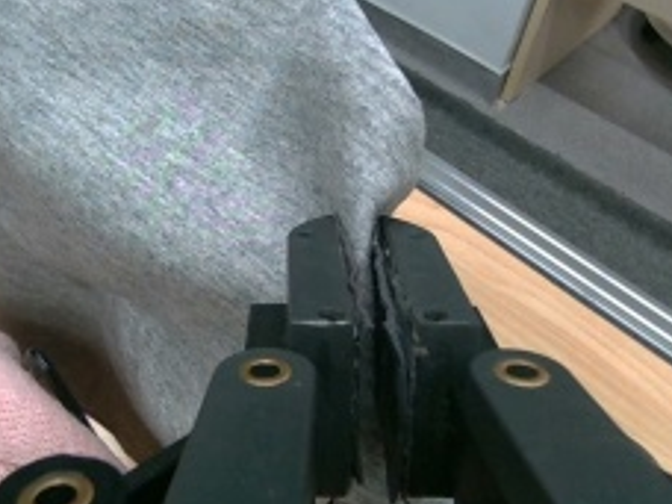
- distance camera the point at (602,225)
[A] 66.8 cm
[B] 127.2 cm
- B
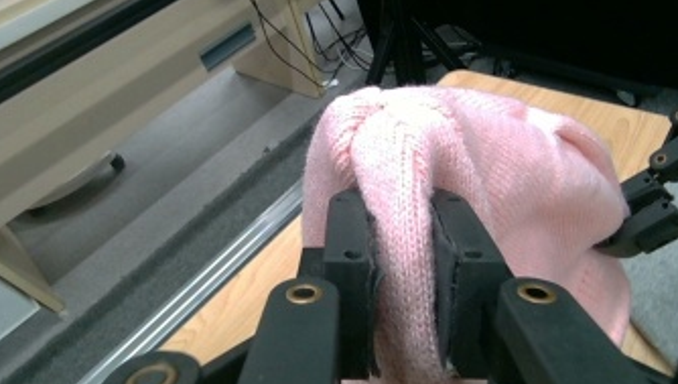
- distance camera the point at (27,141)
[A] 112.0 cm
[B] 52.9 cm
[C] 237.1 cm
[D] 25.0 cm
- A
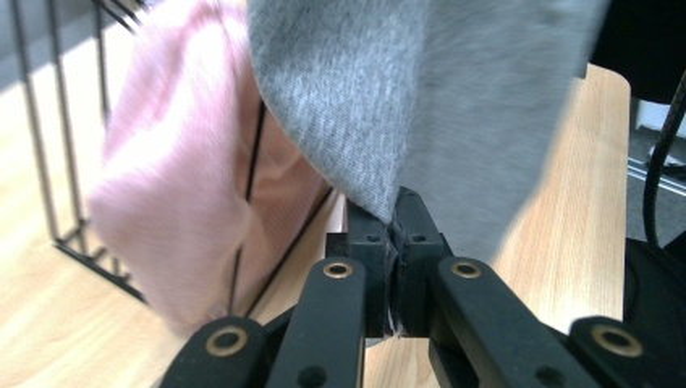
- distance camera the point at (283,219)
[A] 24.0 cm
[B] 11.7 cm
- A
